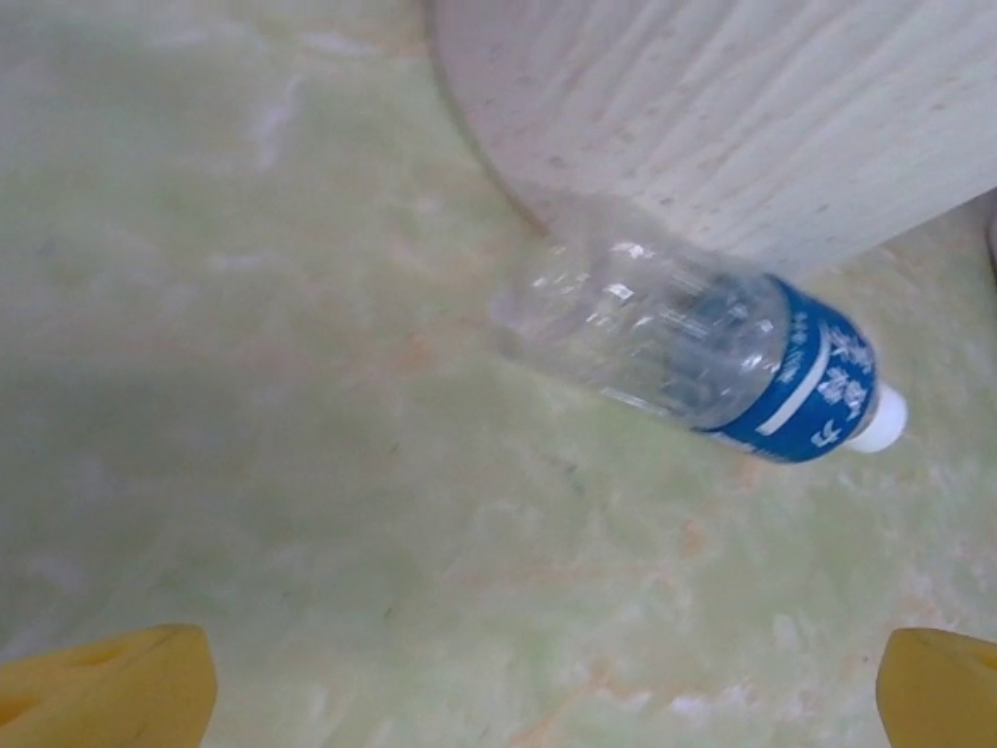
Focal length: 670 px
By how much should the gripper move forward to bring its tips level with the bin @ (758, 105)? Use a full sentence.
Along the gripper's pointing direction, the bin @ (758, 105) lies ahead of the fingertips by 0.140 m.
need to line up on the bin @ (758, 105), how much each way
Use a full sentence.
The alignment correction needed for the bin @ (758, 105) in the tool frame is 0.059 m right and 0.056 m up.
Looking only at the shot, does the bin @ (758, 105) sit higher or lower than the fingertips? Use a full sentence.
In the shot, the bin @ (758, 105) appears higher than the fingertips.
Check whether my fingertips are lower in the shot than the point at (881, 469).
Yes.
